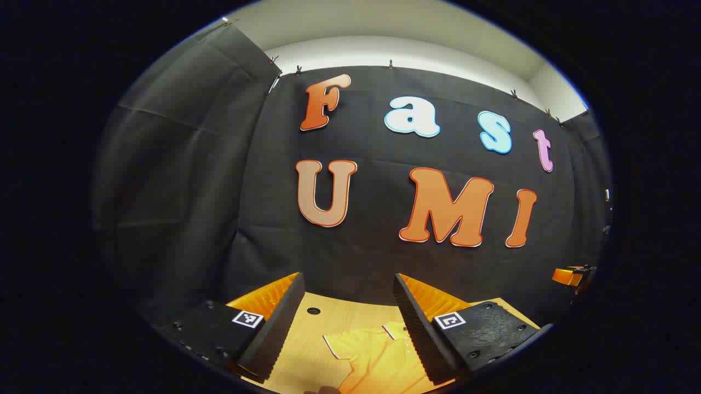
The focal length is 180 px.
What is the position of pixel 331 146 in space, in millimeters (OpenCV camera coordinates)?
(-83, -274, 740)

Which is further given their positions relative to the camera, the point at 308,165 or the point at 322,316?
the point at 308,165

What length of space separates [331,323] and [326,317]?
0.048 m

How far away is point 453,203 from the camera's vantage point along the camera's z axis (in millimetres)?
593

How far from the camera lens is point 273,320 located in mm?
69

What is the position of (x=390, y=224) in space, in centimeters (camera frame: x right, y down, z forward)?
(15.7, 10.6, 66.9)

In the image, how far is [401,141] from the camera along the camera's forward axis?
659mm

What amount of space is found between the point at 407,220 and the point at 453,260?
0.928 feet

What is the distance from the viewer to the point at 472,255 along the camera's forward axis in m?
0.575

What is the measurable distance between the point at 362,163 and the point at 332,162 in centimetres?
12.9

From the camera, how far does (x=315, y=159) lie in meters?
0.755

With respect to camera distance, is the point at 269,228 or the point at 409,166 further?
the point at 269,228

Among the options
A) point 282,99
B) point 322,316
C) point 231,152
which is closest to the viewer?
point 322,316

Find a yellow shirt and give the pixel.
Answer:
(378, 358)

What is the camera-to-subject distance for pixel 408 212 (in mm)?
646

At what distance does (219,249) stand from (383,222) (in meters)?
0.741

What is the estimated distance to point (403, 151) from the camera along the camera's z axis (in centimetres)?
65.5

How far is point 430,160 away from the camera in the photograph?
2.057ft

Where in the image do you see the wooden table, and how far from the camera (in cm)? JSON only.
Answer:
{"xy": [328, 317], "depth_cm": 56.1}
